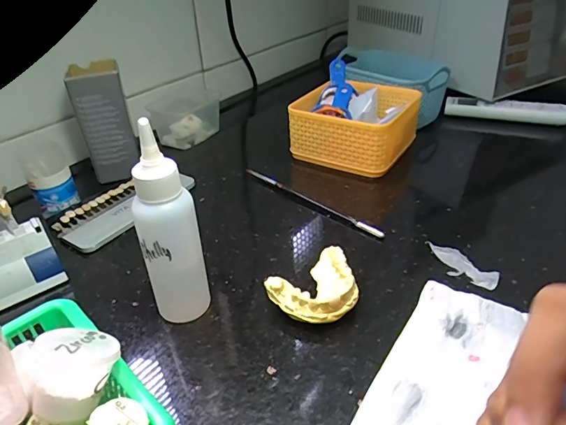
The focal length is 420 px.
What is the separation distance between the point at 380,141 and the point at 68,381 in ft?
1.190

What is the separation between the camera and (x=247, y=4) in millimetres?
1176

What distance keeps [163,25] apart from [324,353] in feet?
1.861

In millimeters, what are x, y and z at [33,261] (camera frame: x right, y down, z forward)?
(-207, 40, 345)

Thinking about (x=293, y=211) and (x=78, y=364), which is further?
(x=293, y=211)

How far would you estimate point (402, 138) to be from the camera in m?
0.497

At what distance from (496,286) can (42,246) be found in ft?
1.216

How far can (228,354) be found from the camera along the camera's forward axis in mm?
289

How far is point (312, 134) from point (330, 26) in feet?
1.846

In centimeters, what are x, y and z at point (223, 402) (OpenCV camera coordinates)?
(-3.7, 11.8, 25.8)

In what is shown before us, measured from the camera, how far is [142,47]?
0.637m

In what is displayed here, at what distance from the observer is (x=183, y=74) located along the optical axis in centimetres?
69.1

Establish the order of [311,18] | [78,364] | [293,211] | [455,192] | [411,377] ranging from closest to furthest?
1. [78,364]
2. [411,377]
3. [293,211]
4. [455,192]
5. [311,18]

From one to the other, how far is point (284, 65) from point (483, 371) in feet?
3.510

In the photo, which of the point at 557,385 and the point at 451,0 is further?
the point at 451,0

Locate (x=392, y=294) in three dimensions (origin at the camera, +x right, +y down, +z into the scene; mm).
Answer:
(86, 65, 327)

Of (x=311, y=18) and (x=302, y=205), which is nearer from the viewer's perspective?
(x=302, y=205)

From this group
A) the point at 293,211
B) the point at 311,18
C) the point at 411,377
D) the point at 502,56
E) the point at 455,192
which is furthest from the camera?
the point at 311,18

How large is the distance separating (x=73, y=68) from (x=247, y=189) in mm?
251

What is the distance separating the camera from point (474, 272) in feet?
1.105

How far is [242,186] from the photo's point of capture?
0.474 meters

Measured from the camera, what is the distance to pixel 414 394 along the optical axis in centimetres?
25.2

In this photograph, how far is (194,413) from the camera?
25.3 cm
